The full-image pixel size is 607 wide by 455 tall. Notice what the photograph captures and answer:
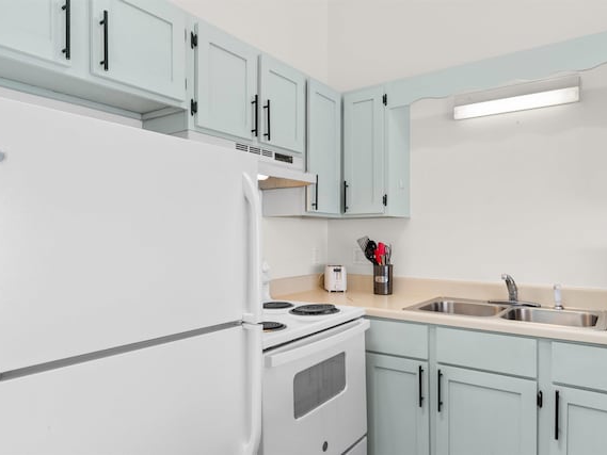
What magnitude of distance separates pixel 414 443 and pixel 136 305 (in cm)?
166

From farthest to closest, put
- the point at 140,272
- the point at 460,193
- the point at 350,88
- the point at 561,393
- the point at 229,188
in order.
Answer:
the point at 350,88
the point at 460,193
the point at 561,393
the point at 229,188
the point at 140,272

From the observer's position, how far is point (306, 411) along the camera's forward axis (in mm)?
1690

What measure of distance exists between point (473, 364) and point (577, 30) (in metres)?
1.80

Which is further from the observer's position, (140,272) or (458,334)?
(458,334)

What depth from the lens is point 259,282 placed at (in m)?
1.27

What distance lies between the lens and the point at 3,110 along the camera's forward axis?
796 mm

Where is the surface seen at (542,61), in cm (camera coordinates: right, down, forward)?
(113, -79, 205)

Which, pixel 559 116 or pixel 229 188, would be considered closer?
pixel 229 188

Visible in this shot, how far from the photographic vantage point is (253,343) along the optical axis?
1.25m

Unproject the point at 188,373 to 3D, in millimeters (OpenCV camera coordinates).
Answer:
(-288, 366, 1104)

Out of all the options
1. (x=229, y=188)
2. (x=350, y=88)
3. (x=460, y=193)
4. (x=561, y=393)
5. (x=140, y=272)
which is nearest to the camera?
(x=140, y=272)

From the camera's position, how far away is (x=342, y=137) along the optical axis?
2703 mm

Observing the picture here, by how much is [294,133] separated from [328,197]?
1.50 feet

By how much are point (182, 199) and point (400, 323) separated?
1371 millimetres

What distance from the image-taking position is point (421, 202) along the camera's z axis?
2.72m

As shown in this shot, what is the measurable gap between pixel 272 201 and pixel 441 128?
1.12 meters

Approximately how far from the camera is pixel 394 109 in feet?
8.37

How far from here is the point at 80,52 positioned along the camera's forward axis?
4.63 ft

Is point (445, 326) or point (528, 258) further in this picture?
point (528, 258)

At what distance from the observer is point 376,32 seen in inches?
115

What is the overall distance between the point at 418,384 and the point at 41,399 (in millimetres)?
1659

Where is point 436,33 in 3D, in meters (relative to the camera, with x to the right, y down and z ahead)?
(0.82, -1.19, 2.69)
